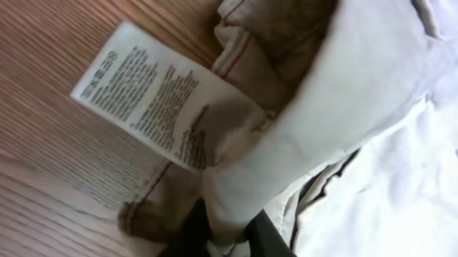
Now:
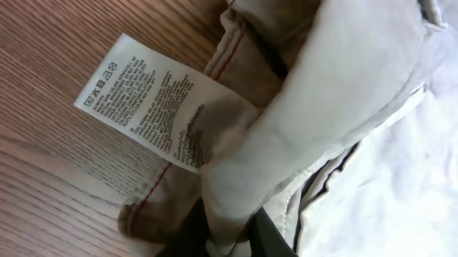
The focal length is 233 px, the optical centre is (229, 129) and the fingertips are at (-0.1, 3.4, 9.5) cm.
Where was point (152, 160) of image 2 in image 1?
[140, 173]
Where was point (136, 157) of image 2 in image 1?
[124, 171]
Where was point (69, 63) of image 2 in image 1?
[57, 79]
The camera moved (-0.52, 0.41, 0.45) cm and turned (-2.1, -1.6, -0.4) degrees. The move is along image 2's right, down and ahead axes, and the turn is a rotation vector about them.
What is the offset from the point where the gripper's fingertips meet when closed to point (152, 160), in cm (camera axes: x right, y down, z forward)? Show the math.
Same point in image 1: (140, 173)
Lens distortion: small
Without the rotation = (140, 173) rotated by (2.1, 1.6, 0.4) degrees = (148, 163)
Disparity in x = 148 − 152 = -4 px, too small to triangulate
Estimated depth ≈ 20.0 cm
Right of the camera = (x − centre x) × depth / focal length = (152 − 229) × 20.0 / 233 = -6.6 cm
Down from the camera = (y − centre y) × depth / focal length = (160 − 129) × 20.0 / 233 = 2.7 cm
Offset = (right, down, depth) − fingertips = (-6.6, 2.7, 20.0) − (-0.1, 3.4, 9.5) = (-6.5, -0.7, 10.5) cm
If I closed now, would that point be between the fingertips? no
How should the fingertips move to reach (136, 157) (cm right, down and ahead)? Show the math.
Same point in image 1: (124, 171)
Lens distortion: small
Without the rotation = (124, 171) rotated by (2.1, 1.6, 0.4) degrees = (132, 161)
Disparity in x = 132 − 136 = -4 px, too small to triangulate
Estimated depth ≈ 19.7 cm
Right of the camera = (x − centre x) × depth / focal length = (136 − 229) × 19.7 / 233 = -7.9 cm
Down from the camera = (y − centre y) × depth / focal length = (157 − 129) × 19.7 / 233 = 2.4 cm
Offset = (right, down, depth) − fingertips = (-7.9, 2.4, 19.7) − (-0.1, 3.4, 9.5) = (-7.8, -1.0, 10.2) cm
If I closed now, would that point be between the fingertips? no
